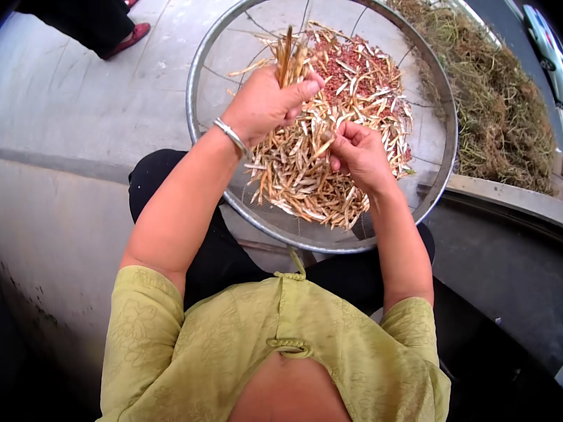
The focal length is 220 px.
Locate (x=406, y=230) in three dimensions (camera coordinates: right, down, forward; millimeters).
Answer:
(177, 26, 273)

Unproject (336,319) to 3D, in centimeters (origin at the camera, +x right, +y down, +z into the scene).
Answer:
(6.5, 12.7, 22.7)

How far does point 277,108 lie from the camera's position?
0.636 ft

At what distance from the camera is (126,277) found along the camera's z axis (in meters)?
0.195

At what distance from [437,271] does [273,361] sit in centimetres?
78.9

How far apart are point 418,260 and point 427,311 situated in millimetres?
80

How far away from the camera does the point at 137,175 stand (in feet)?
0.829

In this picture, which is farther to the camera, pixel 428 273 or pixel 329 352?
pixel 428 273

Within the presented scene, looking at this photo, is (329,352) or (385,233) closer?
(329,352)

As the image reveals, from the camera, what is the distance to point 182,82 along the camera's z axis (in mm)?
595

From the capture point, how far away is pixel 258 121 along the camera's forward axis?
19.2 centimetres

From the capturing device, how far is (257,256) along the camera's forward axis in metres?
0.829

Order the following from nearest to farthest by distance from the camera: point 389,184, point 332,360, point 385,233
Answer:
point 332,360, point 389,184, point 385,233

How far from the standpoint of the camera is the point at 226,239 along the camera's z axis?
1.212ft

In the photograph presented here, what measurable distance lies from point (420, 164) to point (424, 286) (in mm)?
724

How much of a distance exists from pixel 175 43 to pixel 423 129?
3.573 ft

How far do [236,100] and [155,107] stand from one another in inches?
24.19

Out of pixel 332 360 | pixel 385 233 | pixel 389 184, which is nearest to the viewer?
pixel 332 360

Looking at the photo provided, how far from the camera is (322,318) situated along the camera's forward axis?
227mm

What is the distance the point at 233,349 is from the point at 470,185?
86.6cm

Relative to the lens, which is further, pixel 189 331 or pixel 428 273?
pixel 428 273

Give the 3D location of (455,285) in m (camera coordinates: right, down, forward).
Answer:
(0.640, 0.269, 0.576)

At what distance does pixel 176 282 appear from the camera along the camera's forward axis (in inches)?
9.92
